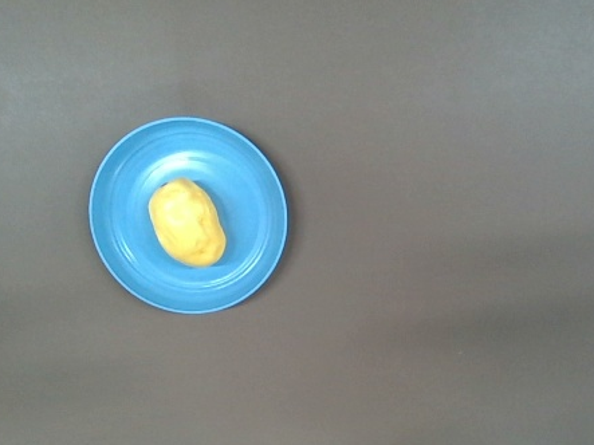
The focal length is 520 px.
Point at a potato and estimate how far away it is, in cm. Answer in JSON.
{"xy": [183, 211], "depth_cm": 49.6}
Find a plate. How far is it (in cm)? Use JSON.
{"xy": [200, 150], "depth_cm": 52.0}
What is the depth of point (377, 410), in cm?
61.0
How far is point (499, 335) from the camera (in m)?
0.589
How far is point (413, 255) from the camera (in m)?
0.563
